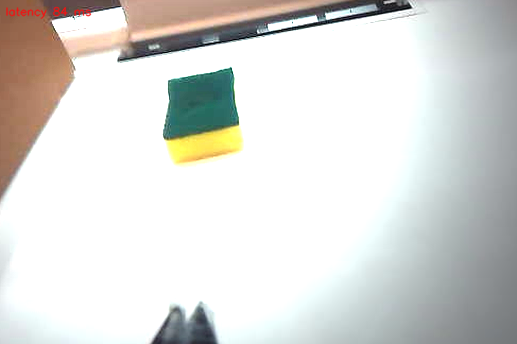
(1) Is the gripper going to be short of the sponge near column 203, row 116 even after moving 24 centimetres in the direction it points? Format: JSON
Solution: {"result": true}
